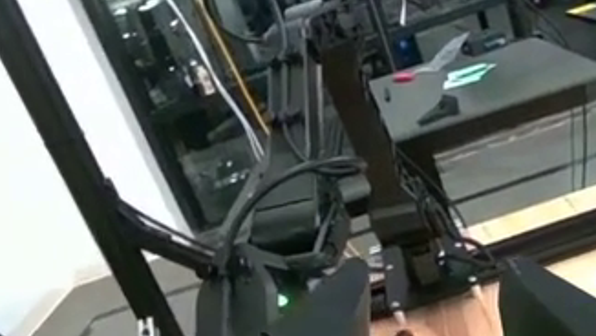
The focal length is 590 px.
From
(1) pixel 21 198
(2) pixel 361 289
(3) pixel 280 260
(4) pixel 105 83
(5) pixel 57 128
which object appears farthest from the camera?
(4) pixel 105 83

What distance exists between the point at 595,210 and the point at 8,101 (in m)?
3.253

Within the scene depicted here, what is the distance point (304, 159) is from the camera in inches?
19.43

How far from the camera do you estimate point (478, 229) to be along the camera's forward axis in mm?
910

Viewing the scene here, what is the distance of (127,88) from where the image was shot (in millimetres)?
3869

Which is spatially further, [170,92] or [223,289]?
[170,92]

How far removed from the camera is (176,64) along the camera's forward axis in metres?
3.860

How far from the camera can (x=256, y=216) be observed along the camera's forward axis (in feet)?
1.560

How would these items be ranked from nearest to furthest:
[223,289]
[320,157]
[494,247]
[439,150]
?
[223,289]
[320,157]
[494,247]
[439,150]

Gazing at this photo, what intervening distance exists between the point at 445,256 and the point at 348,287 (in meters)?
0.734

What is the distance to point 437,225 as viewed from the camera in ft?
2.547

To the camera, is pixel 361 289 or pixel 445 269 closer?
pixel 361 289

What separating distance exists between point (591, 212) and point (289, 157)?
0.528 m

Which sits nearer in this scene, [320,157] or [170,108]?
[320,157]

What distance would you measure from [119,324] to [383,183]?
9.307ft

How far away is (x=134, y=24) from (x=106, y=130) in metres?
0.667

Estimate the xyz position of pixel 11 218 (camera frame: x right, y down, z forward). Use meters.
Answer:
(-1.481, 0.267, 3.352)

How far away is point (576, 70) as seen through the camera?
1055mm

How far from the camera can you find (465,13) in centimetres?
336.6

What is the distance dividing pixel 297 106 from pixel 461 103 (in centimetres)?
66.9

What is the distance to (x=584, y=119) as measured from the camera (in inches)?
132.56

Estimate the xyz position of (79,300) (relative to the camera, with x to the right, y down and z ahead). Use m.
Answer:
(-1.258, 0.779, 3.673)

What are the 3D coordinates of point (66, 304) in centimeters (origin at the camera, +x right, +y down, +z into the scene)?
(-132.8, 79.8, 366.9)
